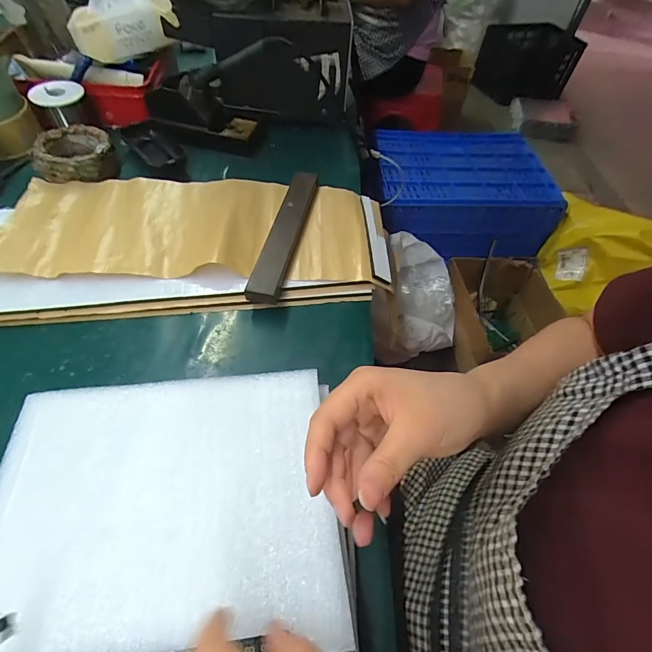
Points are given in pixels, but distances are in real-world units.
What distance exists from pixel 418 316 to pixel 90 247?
693mm

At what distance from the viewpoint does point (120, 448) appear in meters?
0.256

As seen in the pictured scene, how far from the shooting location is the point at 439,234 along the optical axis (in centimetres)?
109.4

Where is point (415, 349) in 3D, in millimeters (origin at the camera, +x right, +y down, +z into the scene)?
(202, 52, 868)

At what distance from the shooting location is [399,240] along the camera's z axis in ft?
3.169

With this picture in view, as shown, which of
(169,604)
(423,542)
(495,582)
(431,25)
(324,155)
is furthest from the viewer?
(431,25)

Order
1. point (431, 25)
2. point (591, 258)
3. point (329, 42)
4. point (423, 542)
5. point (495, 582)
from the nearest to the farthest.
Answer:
1. point (495, 582)
2. point (423, 542)
3. point (329, 42)
4. point (591, 258)
5. point (431, 25)

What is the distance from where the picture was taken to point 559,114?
210.1 cm

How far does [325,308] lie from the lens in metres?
0.400

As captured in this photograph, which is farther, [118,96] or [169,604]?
[118,96]

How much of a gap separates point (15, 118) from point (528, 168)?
1205mm

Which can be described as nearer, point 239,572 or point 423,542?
point 239,572

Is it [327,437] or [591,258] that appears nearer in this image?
[327,437]

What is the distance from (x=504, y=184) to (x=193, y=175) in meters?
0.943

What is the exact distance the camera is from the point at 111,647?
197 mm

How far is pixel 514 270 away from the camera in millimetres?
1124

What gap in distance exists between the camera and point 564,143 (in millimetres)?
2021

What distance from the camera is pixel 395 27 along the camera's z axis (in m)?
1.087

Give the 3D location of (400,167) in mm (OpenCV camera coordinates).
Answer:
(212, -448, 1096)

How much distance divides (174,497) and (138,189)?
380 millimetres

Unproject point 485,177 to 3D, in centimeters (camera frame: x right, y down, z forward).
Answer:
(46.8, -43.5, 113.4)

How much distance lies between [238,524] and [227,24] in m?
0.573

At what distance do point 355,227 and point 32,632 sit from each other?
41.8 cm
